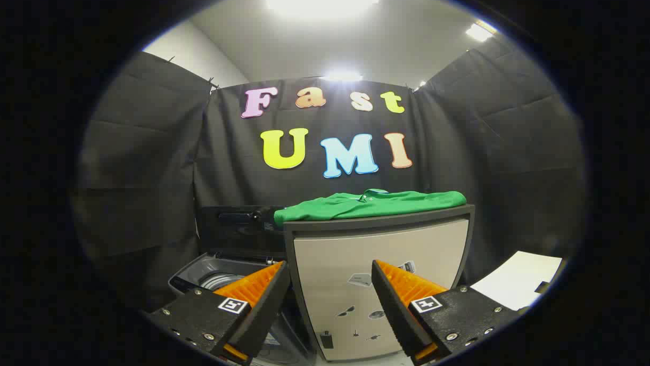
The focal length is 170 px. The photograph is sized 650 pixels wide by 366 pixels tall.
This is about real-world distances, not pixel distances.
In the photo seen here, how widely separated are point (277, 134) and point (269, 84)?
55.4 centimetres

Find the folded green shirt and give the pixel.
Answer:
[369, 202]

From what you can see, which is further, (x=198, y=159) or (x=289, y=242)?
(x=198, y=159)

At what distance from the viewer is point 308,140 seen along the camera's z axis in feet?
3.62

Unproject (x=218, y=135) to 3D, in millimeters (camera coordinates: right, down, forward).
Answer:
(-736, -374, 968)

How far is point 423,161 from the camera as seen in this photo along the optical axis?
1.06 meters

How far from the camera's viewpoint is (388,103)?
1153mm

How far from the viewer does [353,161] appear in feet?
3.52

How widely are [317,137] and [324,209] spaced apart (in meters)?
0.88

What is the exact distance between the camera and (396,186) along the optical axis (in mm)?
1047

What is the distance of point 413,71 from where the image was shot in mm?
1625

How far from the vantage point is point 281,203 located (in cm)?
100.1

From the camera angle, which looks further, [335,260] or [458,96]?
[458,96]

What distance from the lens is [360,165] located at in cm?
106.7

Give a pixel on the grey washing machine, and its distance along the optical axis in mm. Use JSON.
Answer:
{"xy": [212, 277], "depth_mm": 428}

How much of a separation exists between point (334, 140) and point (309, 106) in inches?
13.95

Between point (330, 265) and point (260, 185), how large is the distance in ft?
2.81

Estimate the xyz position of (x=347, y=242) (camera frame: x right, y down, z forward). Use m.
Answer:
(0.036, 0.110, 0.263)

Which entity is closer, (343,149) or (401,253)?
(401,253)
